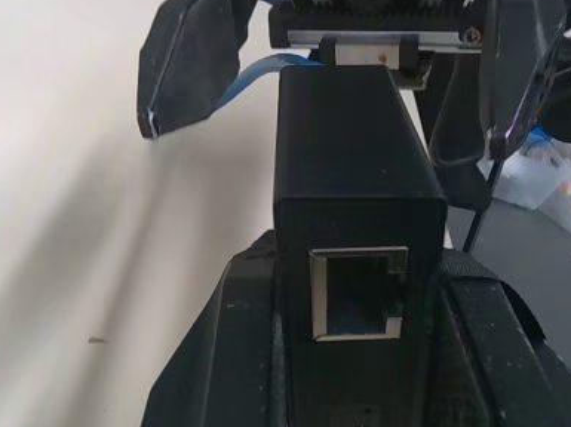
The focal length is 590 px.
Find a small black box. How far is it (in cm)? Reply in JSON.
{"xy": [361, 209], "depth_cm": 7.2}
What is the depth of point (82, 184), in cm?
25.7
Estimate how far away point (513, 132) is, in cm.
10.0
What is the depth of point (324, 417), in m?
0.083
